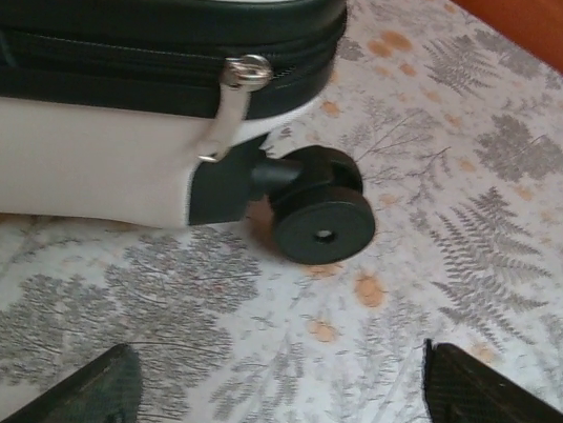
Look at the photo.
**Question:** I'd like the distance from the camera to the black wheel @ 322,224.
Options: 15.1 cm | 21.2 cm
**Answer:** 21.2 cm

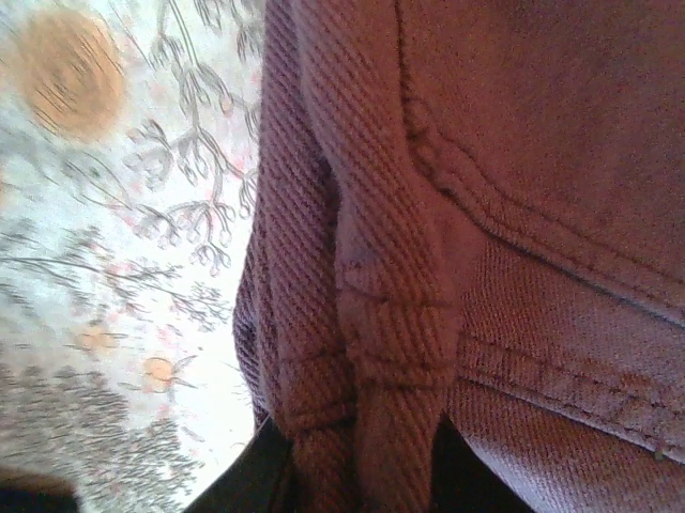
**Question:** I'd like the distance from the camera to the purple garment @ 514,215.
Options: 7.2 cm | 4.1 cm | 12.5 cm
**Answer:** 12.5 cm

